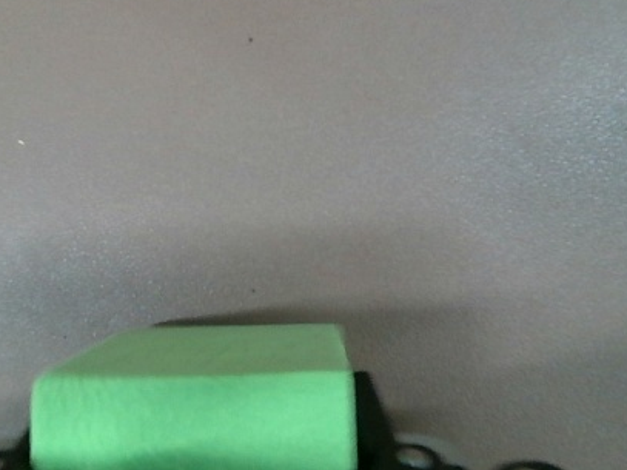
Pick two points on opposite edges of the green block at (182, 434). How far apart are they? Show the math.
Physical span ~ 6.0 cm
Edge pixels: (31, 434), (355, 434)
Span in pixels = 355 - 31 = 324 px
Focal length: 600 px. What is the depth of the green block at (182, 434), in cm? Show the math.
Depth = focal length * physical span / span in pixels = 600 * 6.0 / 324 = 11.1 cm
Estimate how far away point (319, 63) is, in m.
0.173
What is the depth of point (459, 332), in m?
0.160
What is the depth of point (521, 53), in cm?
16.2
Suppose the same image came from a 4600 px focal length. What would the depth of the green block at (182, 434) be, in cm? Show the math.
Depth = focal length * physical span / span in pixels = 4600 * 6.0 / 324 = 85.2 cm
